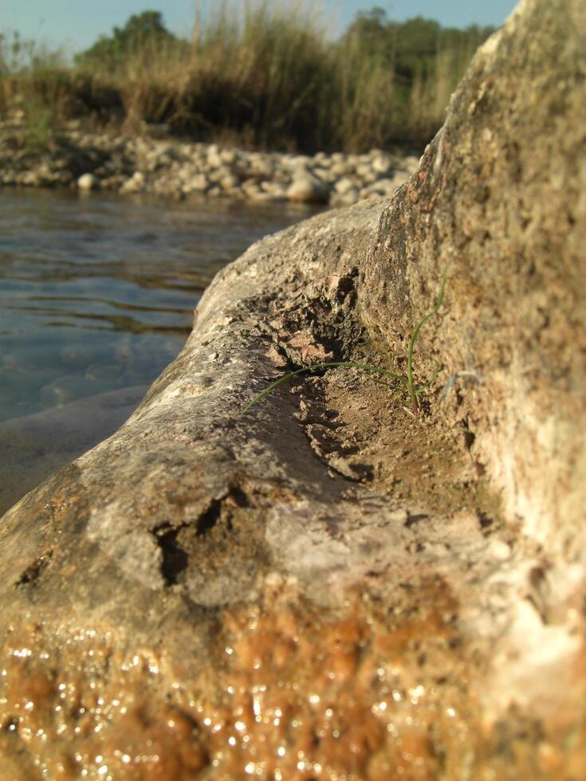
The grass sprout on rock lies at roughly 13.5 inches from the camera.
